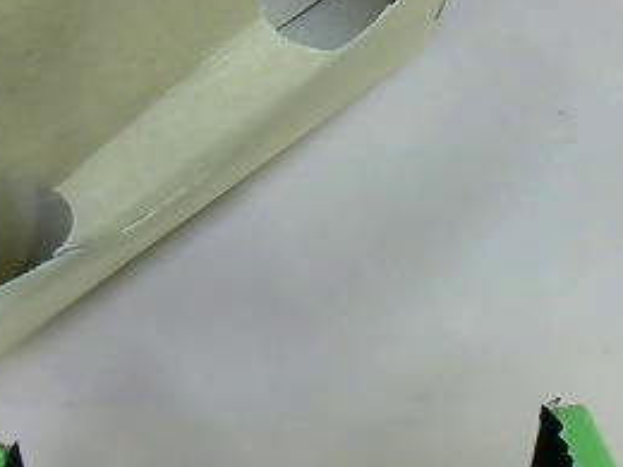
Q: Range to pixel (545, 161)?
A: 239 mm
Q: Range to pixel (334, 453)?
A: 237 mm
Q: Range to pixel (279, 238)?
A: 241 mm
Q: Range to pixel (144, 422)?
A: 239 mm
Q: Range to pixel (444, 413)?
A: 236 mm
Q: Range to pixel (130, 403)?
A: 240 mm
